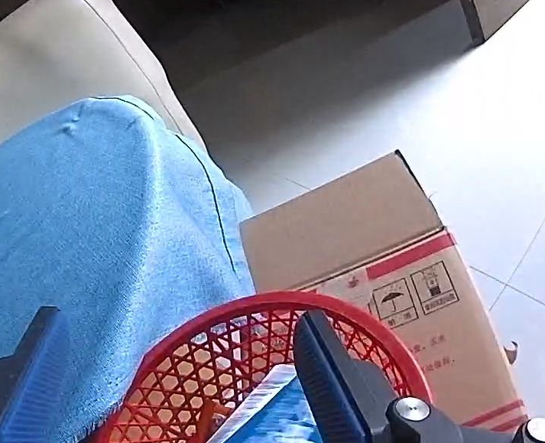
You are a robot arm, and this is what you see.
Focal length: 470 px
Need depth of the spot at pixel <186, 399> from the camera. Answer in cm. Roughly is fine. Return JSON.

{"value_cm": 30}

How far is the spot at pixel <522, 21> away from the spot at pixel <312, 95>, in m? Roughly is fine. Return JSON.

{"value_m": 0.74}

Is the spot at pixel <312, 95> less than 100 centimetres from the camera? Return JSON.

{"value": false}

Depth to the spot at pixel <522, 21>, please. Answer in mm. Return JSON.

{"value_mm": 1205}

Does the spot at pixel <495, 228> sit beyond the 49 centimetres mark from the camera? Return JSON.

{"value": true}

